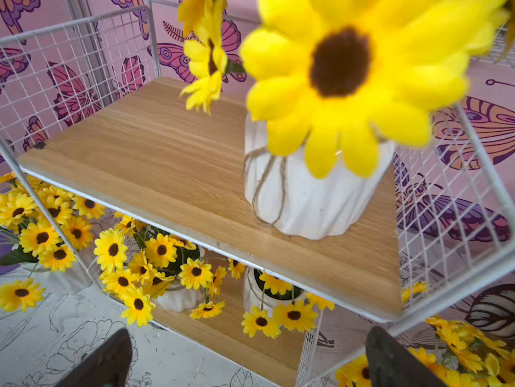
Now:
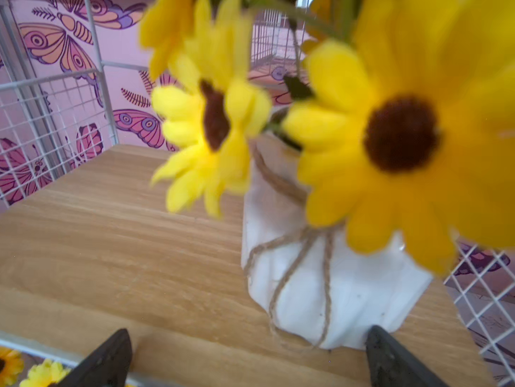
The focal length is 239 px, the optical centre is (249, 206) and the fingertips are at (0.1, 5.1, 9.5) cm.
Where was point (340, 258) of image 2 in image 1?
[293, 163]
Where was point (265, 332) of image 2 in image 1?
[251, 215]
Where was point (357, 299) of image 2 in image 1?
[303, 195]
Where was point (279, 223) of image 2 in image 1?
[262, 139]
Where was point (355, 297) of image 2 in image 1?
[302, 193]
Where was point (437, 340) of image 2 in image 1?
[371, 239]
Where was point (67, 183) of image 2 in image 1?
[123, 105]
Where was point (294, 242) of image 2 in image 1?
[267, 152]
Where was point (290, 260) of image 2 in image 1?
[265, 166]
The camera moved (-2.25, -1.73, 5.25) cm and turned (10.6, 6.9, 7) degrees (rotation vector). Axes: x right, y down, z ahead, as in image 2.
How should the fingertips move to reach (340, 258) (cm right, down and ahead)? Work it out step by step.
In image 1: (293, 163)
Lens distortion: small
With the camera's turn undone = (293, 163) rotated by (-10.6, -6.9, -7) degrees = (261, 205)
Parallax in x = 261 - 340 = -79 px
Pixels from centre = 261 - 249 = 12 px
Depth = (focal length * move right - pixels from centre * move ahead) / parallax = (239 * (-2.25) - 12 * 5.25) / (-79) = (-537.75 - 63) / (-79) = -600.75 / (-79) = 7.6 cm
Right of the camera: about 2.9 cm
Down from the camera: about 1.5 cm
Offset = (right, down, depth) - fingertips = (2.9, 1.5, 7.6) - (0.1, 5.1, 9.5) = (2.8, -3.6, -1.9) cm
Between the fingers? no
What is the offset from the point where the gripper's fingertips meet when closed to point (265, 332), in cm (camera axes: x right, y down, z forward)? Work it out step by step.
In image 1: (251, 215)
Lens distortion: small, but non-square pixels can throw off triangulation
Depth by eye: about 11.3 cm
Right of the camera: about 0.8 cm
Down from the camera: about 5.6 cm
Offset = (right, down, depth) - fingertips = (0.8, 5.6, 11.3) - (0.1, 5.1, 9.5) = (0.7, 0.5, 1.8) cm
Between the fingers? maybe
